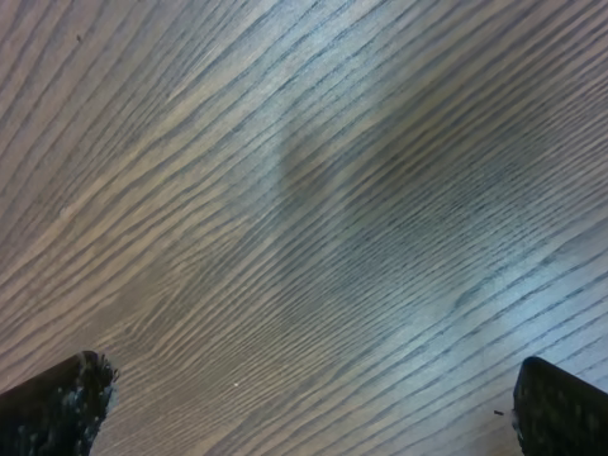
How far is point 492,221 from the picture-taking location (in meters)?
0.190

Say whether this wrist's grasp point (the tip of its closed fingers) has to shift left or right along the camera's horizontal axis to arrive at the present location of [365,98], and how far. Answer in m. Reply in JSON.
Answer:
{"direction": "right", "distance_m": 0.024}

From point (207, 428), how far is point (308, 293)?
128 mm

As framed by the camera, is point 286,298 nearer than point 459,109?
No

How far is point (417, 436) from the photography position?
0.244 metres

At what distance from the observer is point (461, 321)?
0.211m

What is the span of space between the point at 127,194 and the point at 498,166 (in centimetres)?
18.5

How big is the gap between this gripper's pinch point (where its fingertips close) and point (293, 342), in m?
0.144

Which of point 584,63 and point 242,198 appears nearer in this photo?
point 584,63

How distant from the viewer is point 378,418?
0.803 feet

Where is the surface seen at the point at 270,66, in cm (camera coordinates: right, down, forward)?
(-1.5, -7.2, 18.4)

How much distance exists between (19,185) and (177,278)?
0.330ft

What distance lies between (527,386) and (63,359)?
282 millimetres

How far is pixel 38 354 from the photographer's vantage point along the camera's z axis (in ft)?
0.902

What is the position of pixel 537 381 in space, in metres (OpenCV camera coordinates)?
(0.049, 0.033, 0.085)

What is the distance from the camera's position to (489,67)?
6.59 inches

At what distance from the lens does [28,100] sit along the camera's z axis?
0.211 m

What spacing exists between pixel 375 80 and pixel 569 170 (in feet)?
0.309

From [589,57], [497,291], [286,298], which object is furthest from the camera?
[286,298]

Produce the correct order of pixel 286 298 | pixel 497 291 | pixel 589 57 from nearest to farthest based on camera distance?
pixel 589 57 → pixel 497 291 → pixel 286 298

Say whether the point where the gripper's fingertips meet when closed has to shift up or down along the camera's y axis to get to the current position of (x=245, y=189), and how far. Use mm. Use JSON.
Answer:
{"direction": "up", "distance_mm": 54}

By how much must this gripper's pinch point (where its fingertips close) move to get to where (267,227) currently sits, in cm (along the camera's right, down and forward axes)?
(-2.1, -3.5, 11.7)

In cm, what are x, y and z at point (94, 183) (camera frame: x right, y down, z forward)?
(-11.1, -2.4, 22.1)

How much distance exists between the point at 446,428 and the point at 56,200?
0.257 metres

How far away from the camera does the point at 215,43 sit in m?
0.184

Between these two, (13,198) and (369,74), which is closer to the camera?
(369,74)

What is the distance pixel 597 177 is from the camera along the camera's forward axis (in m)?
0.175
